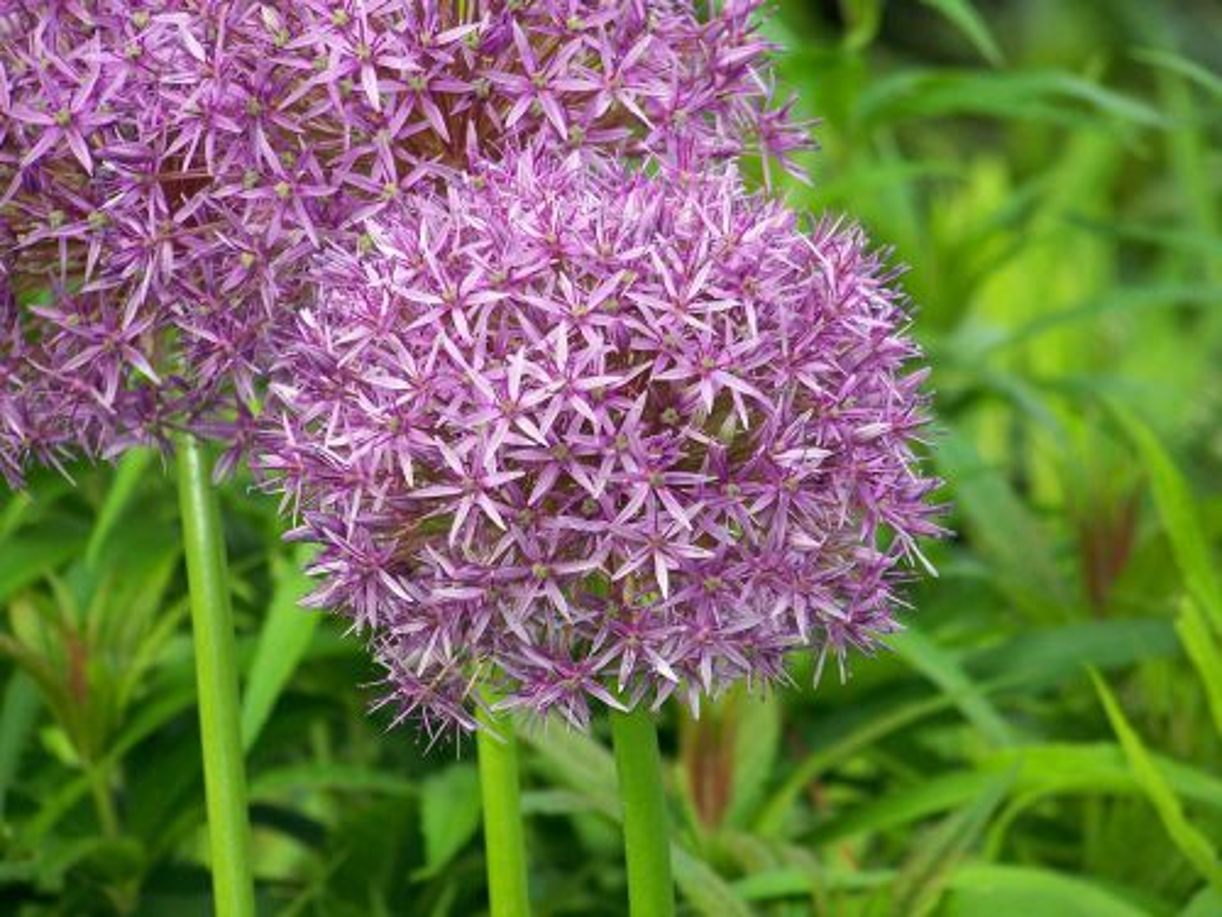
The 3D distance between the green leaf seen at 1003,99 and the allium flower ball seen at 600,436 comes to 14 in.
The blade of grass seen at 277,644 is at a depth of 28 in.
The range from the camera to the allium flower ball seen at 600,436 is 21 in.
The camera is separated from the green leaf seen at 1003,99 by 34 in.
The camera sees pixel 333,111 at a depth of 23 in.
